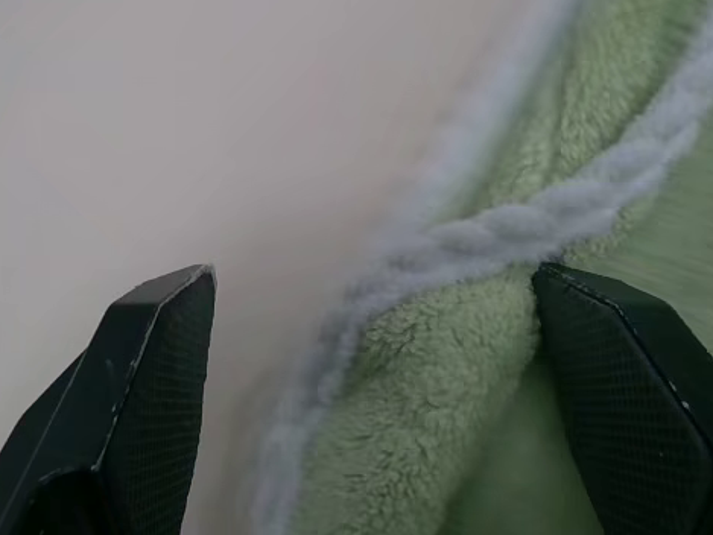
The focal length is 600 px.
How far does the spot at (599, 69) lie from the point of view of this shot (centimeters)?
10.2 cm.
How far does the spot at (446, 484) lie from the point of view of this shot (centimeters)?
8.5 cm.
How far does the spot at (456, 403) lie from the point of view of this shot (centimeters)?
8.7 cm.
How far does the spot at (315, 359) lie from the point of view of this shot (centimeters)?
9.5 cm.
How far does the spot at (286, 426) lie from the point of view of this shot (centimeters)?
9.1 cm.
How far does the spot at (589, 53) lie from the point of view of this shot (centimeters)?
10.3 cm.
